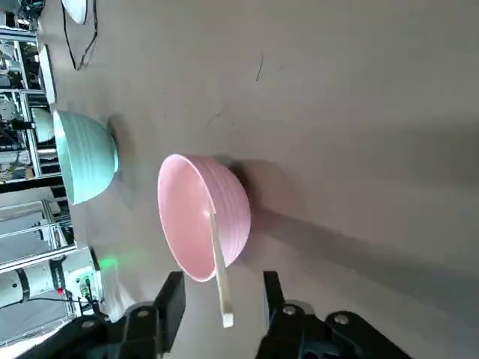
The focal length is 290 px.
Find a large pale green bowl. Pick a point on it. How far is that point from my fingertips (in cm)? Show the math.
Where the fingertips would meet: at (224, 282), depth: about 15.6 cm
Large pale green bowl: at (85, 145), depth: about 54.2 cm
Forward = object depth - fingertip depth = 54.2 - 15.6 = 38.6 cm
Right of the fingertips: about -28.2 cm
Down from the fingertips: about -12.1 cm
Straight-line distance = sqrt(forward^2 + right^2 + down^2) = sqrt(38.6^2 + (-28.2)^2 + (-12.1)^2) = 49.3 cm
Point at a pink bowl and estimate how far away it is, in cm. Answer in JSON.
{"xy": [193, 182], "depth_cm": 31.3}
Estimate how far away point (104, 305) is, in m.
1.185
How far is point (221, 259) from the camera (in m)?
0.170
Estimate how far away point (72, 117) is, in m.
0.555
